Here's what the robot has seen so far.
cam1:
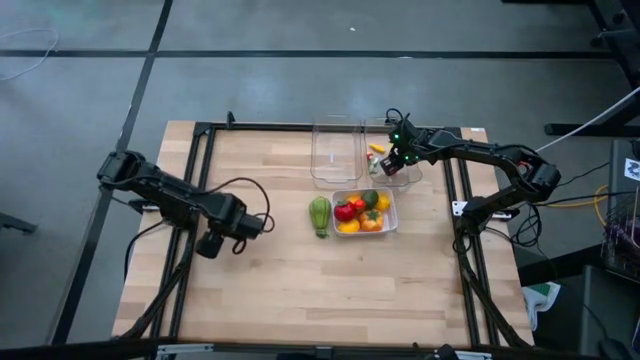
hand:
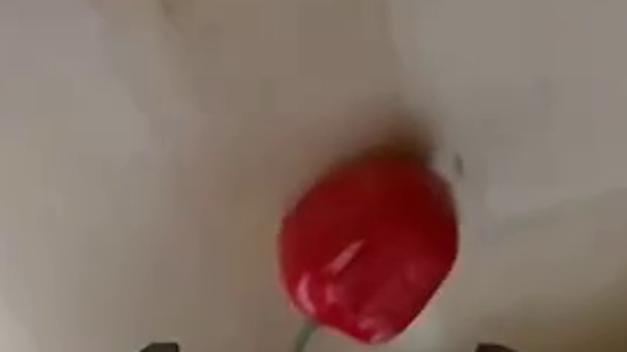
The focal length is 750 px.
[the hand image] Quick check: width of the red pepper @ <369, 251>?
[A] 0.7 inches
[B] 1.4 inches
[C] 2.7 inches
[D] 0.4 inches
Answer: [B]
